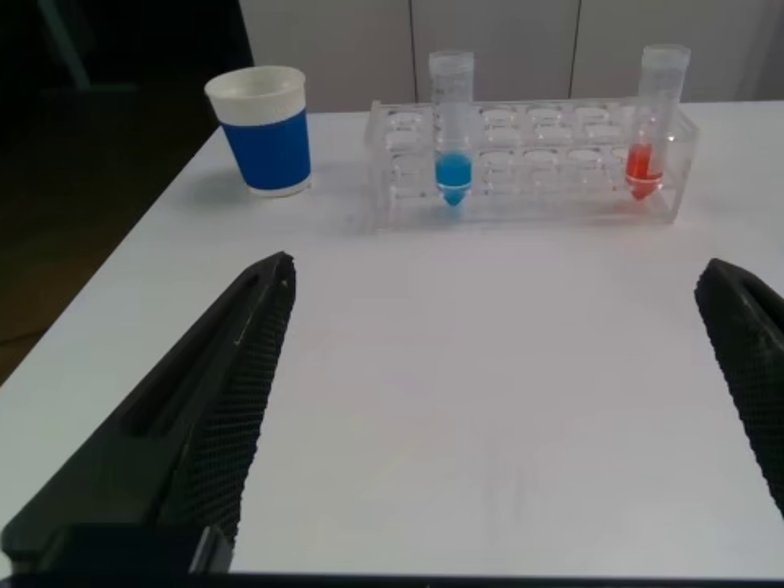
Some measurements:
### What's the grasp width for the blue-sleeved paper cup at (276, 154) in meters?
approx. 0.063 meters

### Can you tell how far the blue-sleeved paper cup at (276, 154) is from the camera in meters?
approx. 0.436 meters

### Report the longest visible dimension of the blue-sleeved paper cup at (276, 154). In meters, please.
approx. 0.108 meters

